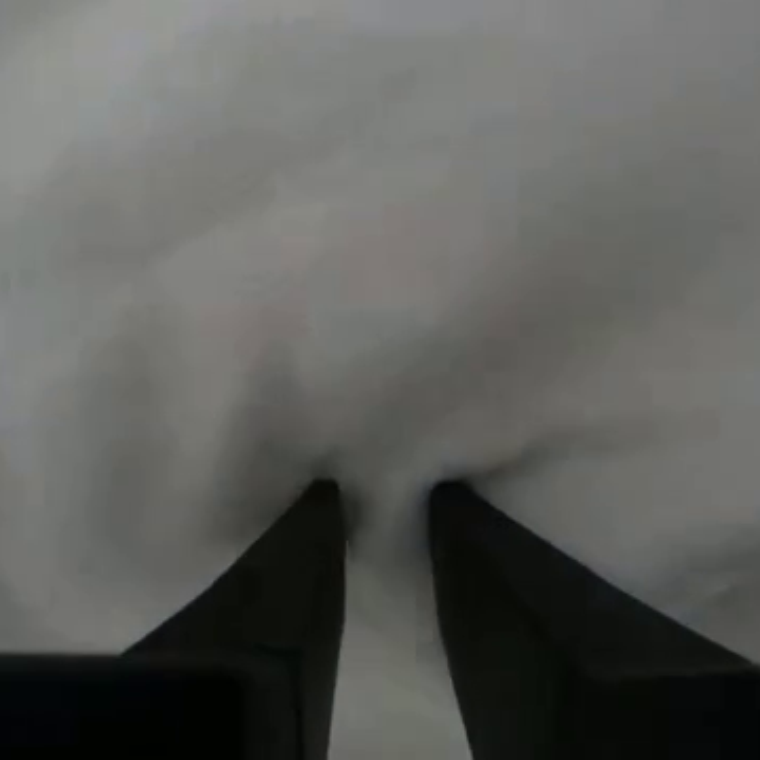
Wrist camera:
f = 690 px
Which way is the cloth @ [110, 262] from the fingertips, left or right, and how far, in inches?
About 1.9 inches to the left.
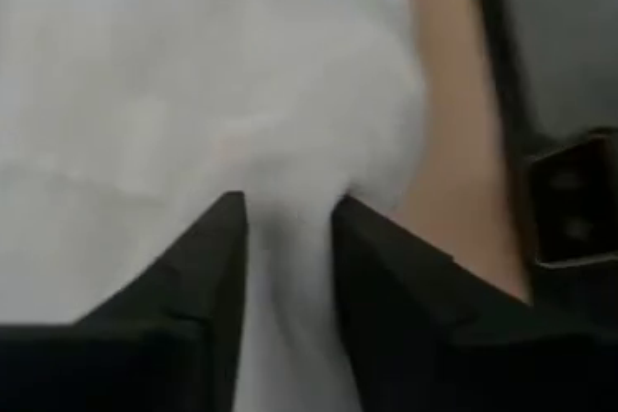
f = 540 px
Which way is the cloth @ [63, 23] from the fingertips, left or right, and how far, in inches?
About 3.2 inches to the left.
